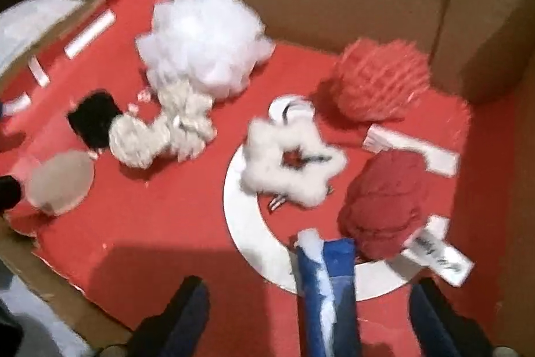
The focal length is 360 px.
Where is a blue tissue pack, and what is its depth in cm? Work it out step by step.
Position in the image: (330, 314)
Opposite edges: (302, 312), (357, 308)
Apparent size = sqrt((357 - 302)^2 + (312 - 308)^2) = 55 px
Physical size: about 2.6 cm
Depth = focal length * physical size / apparent size = 360 * 2.6 / 55 = 17.0 cm
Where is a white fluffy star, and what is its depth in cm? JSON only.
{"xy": [288, 163], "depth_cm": 21.6}
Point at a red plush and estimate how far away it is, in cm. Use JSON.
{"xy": [388, 200], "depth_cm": 17.5}
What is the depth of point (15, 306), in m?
0.164
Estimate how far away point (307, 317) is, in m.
0.159
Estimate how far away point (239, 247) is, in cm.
19.1
